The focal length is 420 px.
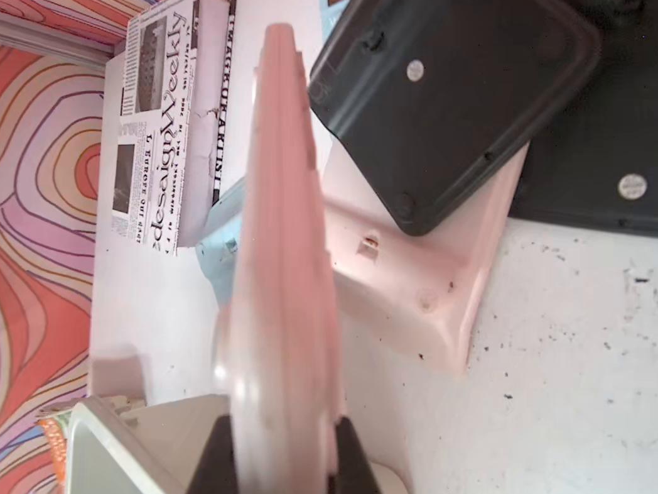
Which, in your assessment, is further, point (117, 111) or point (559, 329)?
point (117, 111)

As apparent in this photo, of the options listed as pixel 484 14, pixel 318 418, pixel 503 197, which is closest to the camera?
pixel 318 418

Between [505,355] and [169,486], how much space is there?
18.6cm

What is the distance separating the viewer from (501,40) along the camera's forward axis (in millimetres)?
193

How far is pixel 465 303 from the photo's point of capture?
0.231m

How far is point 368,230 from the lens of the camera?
0.260 metres

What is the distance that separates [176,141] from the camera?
40.4cm

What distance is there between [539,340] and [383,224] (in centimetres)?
9.9

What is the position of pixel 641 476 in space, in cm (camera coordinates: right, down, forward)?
(13.8, 9.4, 21.3)

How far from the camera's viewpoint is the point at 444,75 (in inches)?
8.33

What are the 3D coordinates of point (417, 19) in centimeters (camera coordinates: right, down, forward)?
(4.5, -11.1, 21.4)

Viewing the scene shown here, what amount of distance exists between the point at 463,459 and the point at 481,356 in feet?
0.190

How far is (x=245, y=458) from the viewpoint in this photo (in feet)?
0.219

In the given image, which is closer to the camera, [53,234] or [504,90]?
[504,90]

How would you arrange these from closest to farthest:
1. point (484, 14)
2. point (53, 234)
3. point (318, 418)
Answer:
point (318, 418)
point (484, 14)
point (53, 234)

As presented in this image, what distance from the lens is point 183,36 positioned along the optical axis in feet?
1.307

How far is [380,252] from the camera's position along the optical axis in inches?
9.93

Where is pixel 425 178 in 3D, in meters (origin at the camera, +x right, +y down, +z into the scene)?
(0.050, -0.035, 0.227)

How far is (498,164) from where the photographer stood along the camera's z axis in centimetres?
20.7

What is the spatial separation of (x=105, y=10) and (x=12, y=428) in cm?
61.0

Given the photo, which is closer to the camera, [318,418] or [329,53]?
[318,418]

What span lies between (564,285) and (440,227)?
6.5cm

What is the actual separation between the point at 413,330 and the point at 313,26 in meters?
0.240
